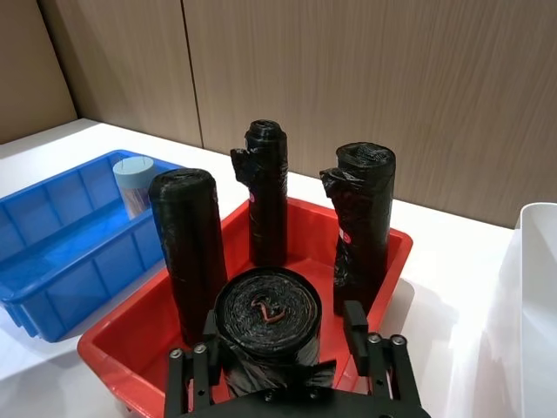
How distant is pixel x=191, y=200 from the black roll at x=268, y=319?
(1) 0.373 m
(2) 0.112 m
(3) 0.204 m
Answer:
(2) 0.112 m
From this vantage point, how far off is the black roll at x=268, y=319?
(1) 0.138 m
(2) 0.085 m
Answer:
(1) 0.138 m
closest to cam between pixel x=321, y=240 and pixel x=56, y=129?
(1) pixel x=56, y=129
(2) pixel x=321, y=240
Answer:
(2) pixel x=321, y=240
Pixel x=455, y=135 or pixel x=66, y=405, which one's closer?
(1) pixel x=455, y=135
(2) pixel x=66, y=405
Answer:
(2) pixel x=66, y=405
